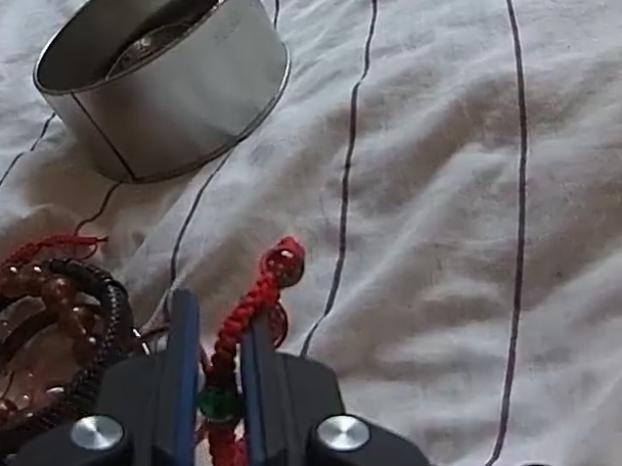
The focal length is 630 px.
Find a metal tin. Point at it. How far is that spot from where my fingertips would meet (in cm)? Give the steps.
Where the fingertips would meet: pixel (224, 334), depth ≈ 12.9 cm
Metal tin: pixel (167, 67), depth ≈ 22.0 cm
Ahead = object depth − fingertip depth = 22.0 − 12.9 = 9.1 cm
Right of the fingertips ≈ -2.0 cm
Down from the fingertips ≈ -6.9 cm
Distance = √(ahead² + right² + down²) = √(9.1² + (-2.0)² + (-6.9)²) = 11.6 cm
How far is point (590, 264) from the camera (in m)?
0.141
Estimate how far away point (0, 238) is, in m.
0.229
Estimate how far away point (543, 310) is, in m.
0.143
